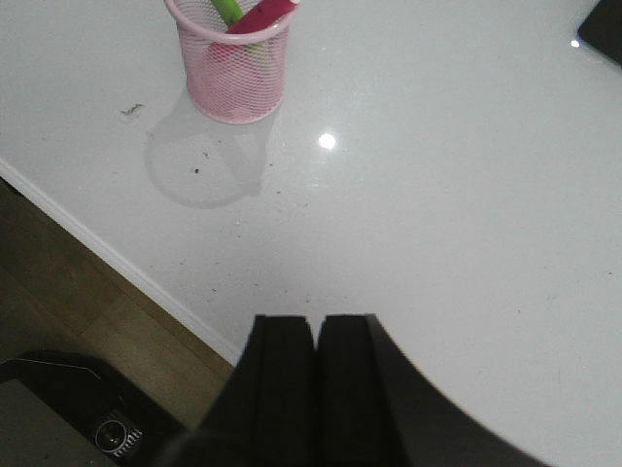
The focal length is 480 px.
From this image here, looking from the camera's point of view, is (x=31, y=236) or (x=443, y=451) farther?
(x=31, y=236)

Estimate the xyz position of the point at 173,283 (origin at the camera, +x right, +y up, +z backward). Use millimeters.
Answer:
(-94, -43, -334)

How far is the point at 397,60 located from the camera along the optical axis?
433 millimetres

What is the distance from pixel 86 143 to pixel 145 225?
82mm

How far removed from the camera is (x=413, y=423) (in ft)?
0.249

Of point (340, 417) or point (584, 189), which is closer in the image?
point (340, 417)

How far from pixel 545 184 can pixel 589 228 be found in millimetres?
48

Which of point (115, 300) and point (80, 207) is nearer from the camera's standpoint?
point (80, 207)

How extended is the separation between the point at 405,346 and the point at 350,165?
14.6 cm

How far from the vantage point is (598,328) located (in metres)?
0.358

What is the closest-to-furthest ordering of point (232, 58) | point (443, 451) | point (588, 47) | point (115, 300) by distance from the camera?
point (443, 451) < point (232, 58) < point (588, 47) < point (115, 300)

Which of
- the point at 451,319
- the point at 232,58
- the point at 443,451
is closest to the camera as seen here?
the point at 443,451

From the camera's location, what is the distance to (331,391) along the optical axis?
0.089m

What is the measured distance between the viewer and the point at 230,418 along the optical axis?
0.080 meters

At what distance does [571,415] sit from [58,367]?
0.950 m

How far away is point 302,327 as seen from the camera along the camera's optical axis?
108 millimetres

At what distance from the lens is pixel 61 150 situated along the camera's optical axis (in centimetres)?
36.3

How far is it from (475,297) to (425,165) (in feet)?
0.368

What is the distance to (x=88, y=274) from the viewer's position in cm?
105.2

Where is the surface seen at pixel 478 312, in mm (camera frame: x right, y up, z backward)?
(125, -66, -351)

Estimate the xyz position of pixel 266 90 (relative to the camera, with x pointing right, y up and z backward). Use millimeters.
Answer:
(-31, 100, -366)

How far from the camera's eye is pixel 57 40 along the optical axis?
15.72 inches

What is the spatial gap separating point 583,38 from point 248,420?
522mm
